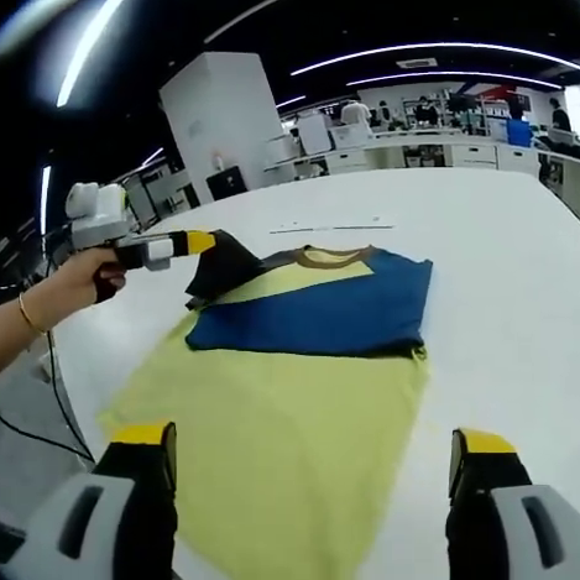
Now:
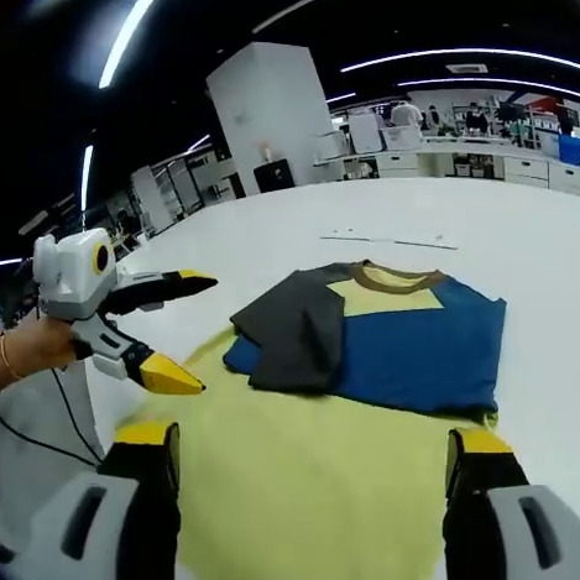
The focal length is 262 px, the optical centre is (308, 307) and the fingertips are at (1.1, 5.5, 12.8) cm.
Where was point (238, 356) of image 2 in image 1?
[198, 335]
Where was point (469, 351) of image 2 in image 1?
[396, 303]
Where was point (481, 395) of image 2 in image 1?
[407, 332]
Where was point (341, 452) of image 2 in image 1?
[293, 396]
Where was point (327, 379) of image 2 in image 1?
[277, 341]
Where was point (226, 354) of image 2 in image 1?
[188, 335]
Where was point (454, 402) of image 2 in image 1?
[384, 342]
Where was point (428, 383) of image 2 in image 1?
[362, 332]
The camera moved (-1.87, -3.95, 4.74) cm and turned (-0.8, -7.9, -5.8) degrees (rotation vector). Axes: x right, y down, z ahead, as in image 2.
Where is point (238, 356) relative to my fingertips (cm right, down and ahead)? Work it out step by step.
Same point in image 1: (198, 335)
Lens distortion: small
Corrected for the turn = (198, 335) rotated by (0.8, 7.9, 5.8) degrees = (237, 321)
Disparity in y = 321 - 356 = -35 px
Pixels from centre = 321 - 307 = 14 px
Depth = (focal length * move down - pixels from centre * move ahead) / disparity = (262 * (-3.95) - 14 * 4.74) / (-35) = (-1034.9 - 66.36) / (-35) = -1101.26 / (-35) = 31.5 cm
Right of the camera ≈ -8.8 cm
Down from the camera ≈ 6.2 cm
From the fingertips = (right, down, depth) - fingertips = (-8.8, 6.2, 31.5) - (1.1, 5.5, 12.8) = (-9.9, 0.7, 18.7) cm
Between the fingers? no
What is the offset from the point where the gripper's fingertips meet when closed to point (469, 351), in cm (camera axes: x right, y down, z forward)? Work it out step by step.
Same point in image 1: (396, 303)
Lens distortion: too large to triangulate
Estimated depth ≈ 21.5 cm
Right of the camera ≈ 15.4 cm
Down from the camera ≈ 4.3 cm
From the fingertips = (right, down, depth) - fingertips = (15.4, 4.3, 21.5) - (1.1, 5.5, 12.8) = (14.3, -1.2, 8.7) cm
Between the fingers? no
